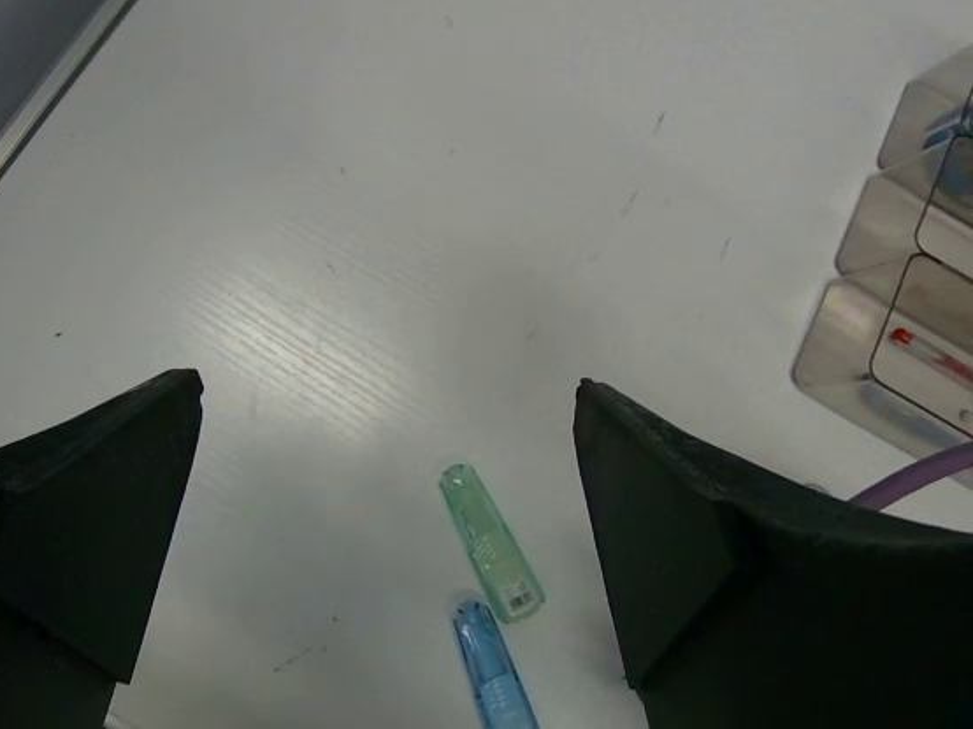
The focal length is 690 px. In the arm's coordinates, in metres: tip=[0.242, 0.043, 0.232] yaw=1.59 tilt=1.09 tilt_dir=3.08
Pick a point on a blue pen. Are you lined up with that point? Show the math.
Blue pen: pixel (499, 692)
Going straight down, the gripper lands at: (336, 427)
Offset right in the image ≈ 0.084 m
Offset up in the image ≈ -0.132 m
Image right, in the arm's axes = (cos(yaw), sin(yaw)) = (cos(1.59), sin(1.59)) = (-0.019, 1.000)
Image up, in the arm's axes = (-sin(yaw), cos(yaw)) = (-1.000, -0.019)
Move = offset right × image right + offset up × image up = 0.084 × (-0.019, 1.000) + (-0.132) × (-1.000, -0.019) = (0.130, 0.087) m
New position = tip + move = (0.242, 0.043) + (0.130, 0.087) = (0.372, 0.130) m
Length of the move = √(0.130² + 0.087²) = 0.156 m
Lined up (within 0.02 m)? 0.156 ≥ 0.02, so no
